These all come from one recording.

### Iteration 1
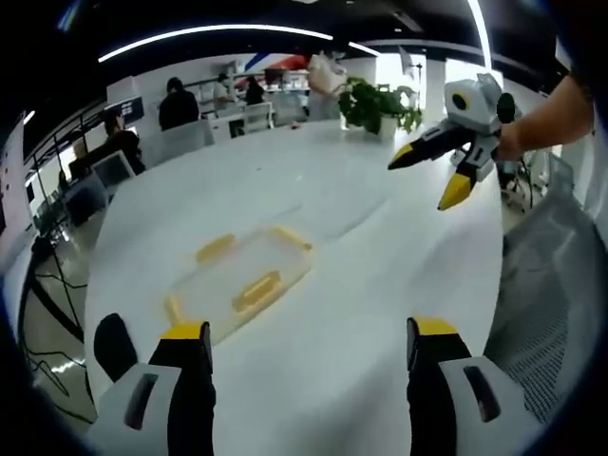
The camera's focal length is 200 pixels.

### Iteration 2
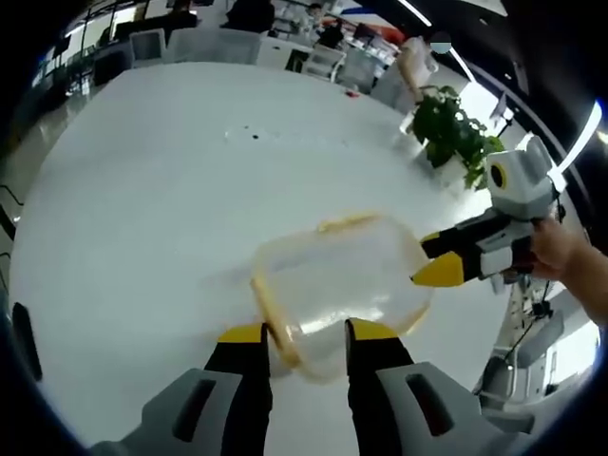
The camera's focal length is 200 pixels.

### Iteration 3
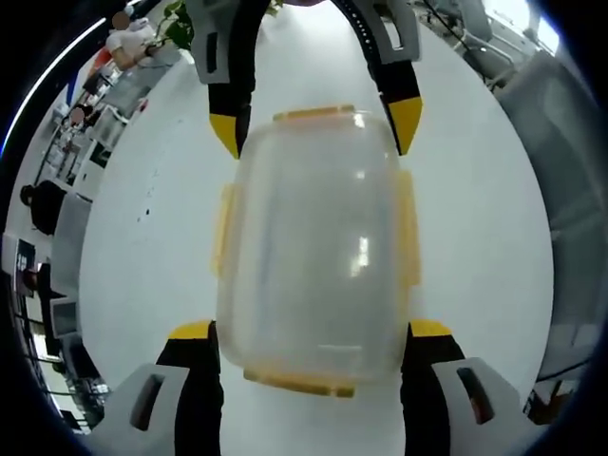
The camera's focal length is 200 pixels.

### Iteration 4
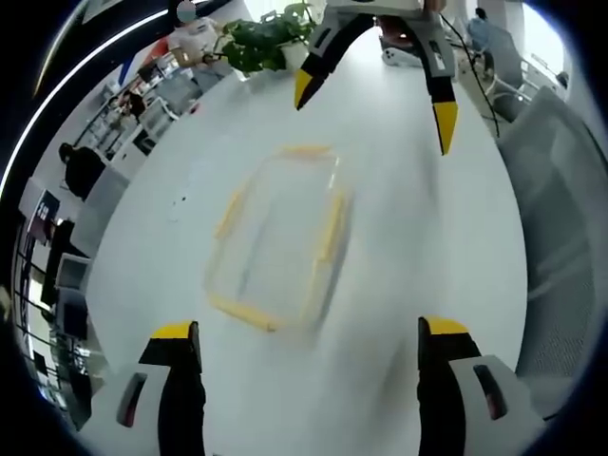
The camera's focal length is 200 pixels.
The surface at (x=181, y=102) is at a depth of 1.504 m.
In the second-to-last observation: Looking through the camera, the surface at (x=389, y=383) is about 0.127 m away.
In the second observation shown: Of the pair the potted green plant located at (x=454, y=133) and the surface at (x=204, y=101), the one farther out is the potted green plant located at (x=454, y=133).
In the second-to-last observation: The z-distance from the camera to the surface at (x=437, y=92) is 0.195 m.
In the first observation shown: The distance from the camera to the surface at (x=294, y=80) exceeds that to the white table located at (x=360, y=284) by 3.990 m.
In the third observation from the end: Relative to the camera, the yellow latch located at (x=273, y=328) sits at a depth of 0.115 m.
